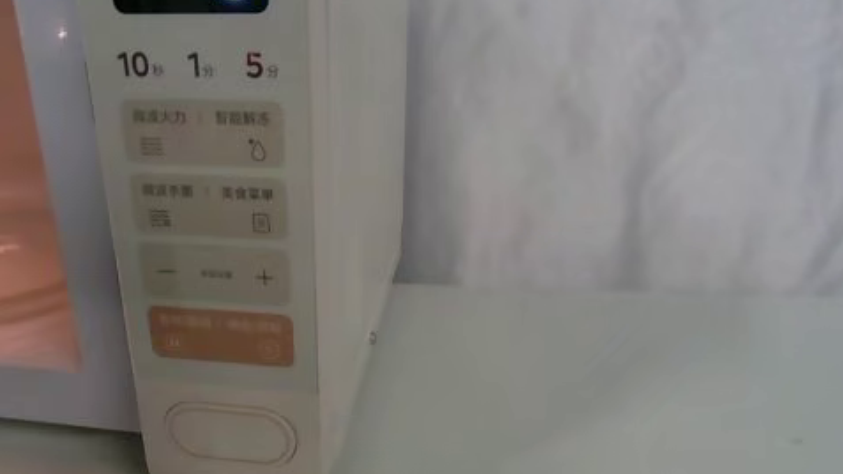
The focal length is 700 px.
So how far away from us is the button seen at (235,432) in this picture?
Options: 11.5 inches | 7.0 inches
11.5 inches
